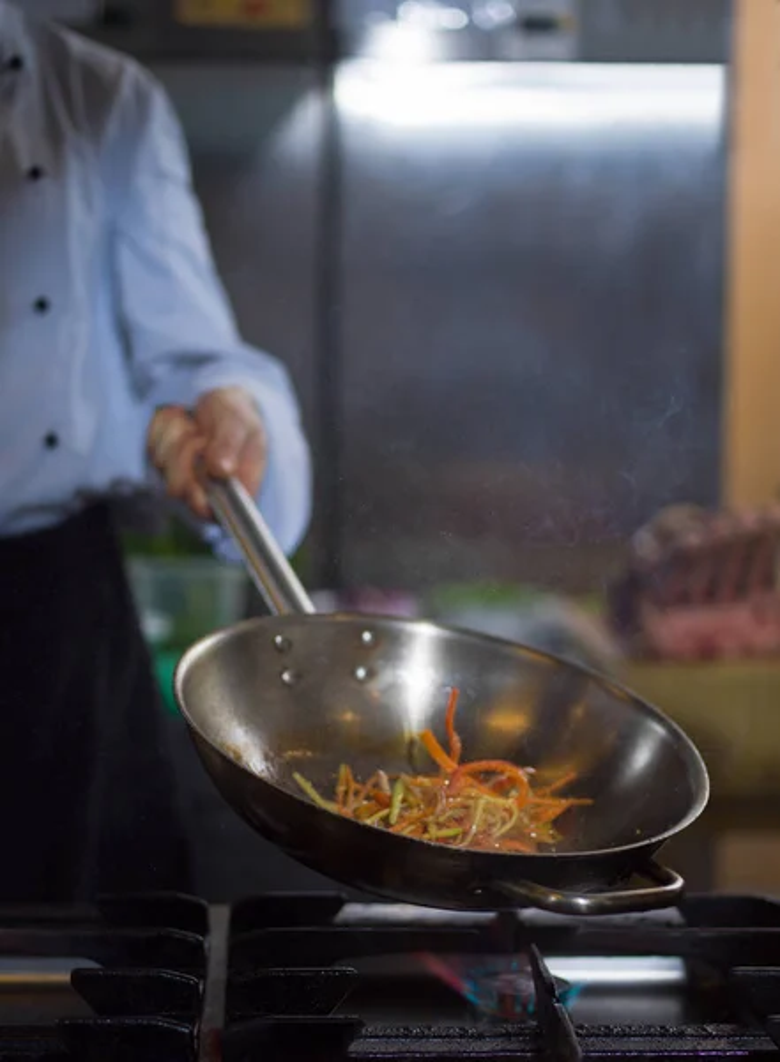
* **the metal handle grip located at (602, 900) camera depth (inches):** 49.5
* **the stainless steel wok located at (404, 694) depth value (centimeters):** 152.6
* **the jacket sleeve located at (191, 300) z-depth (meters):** 1.618
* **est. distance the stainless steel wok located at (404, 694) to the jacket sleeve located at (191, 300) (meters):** 0.338
